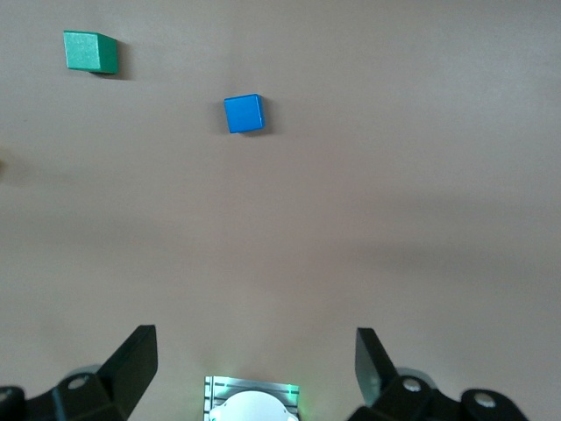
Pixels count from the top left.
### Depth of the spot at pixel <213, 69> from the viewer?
Around 20.5 in

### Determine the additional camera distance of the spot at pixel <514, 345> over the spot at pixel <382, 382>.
Around 21.0 in

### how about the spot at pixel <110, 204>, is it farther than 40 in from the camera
No

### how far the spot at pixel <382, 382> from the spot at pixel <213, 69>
Around 20.1 in

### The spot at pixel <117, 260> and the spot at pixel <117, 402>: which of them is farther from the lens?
The spot at pixel <117, 260>

